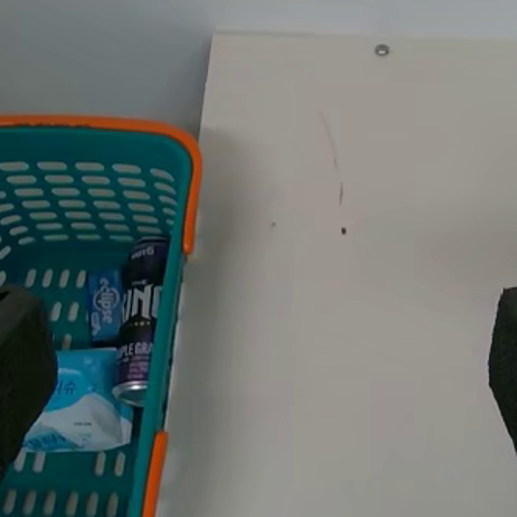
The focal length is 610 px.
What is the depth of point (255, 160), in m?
0.536
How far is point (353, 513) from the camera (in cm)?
40.4
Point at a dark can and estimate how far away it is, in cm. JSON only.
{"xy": [145, 270], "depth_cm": 57.6}
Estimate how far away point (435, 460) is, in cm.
42.0
